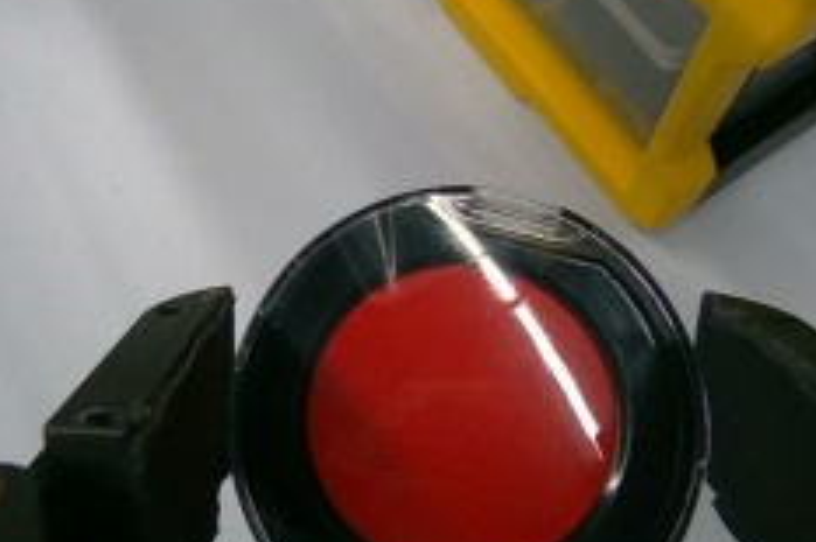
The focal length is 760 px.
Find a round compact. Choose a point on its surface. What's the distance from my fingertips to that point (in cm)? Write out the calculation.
Where the fingertips would meet: pixel (447, 327), depth ≈ 11.2 cm
Round compact: pixel (474, 424), depth ≈ 8.2 cm
Forward = object depth - fingertip depth = 8.2 - 11.2 = -3.0 cm
Right of the fingertips ≈ 0.1 cm
Down from the fingertips ≈ 0.9 cm
Straight-line distance = sqrt(forward^2 + right^2 + down^2) = sqrt((-3.0)^2 + 0.1^2 + 0.9^2) = 3.1 cm
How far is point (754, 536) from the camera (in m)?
0.08
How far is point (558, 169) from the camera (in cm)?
29.0
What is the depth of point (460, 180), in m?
0.29
